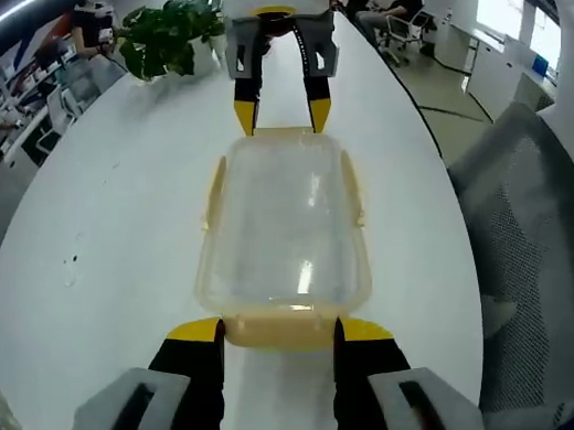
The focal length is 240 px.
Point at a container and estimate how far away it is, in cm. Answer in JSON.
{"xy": [285, 265], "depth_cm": 17.8}
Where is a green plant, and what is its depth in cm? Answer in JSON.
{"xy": [155, 35], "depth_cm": 38.1}
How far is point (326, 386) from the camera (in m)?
0.169
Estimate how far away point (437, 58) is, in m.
2.431
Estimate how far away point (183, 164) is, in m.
0.352
